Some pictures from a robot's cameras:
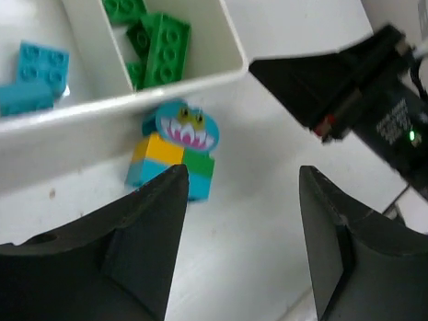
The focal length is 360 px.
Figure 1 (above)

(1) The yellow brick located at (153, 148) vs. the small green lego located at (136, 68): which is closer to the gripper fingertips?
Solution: yellow brick
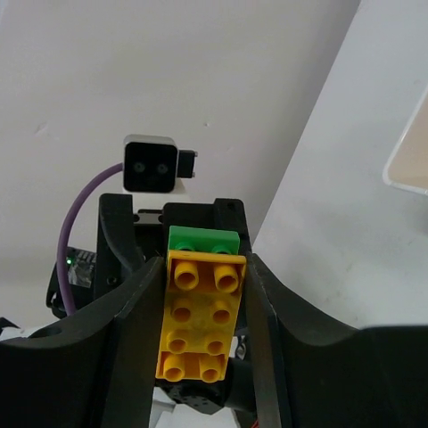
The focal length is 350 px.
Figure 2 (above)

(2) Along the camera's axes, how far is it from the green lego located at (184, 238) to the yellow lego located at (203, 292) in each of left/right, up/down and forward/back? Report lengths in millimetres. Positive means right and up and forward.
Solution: 9, -22, -8
